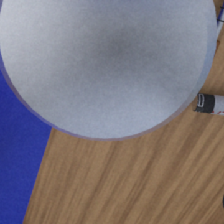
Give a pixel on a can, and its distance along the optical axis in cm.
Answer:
[104,61], 9.1 cm

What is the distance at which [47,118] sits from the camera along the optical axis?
103 mm

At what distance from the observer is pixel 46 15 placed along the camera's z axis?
86mm

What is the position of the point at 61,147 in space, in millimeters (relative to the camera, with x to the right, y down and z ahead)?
(-43, 30, 243)

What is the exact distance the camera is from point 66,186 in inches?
10.41

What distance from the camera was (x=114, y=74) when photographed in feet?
0.306

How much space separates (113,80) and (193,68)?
1.03 inches

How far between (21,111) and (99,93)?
0.149m

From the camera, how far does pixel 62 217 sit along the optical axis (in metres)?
0.284

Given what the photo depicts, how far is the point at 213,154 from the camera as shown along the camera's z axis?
9.43 inches

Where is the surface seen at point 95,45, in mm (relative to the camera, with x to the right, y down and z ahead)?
(-5, -21, 89)

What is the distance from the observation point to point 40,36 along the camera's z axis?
3.49 inches

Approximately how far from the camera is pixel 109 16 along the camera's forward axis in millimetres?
85
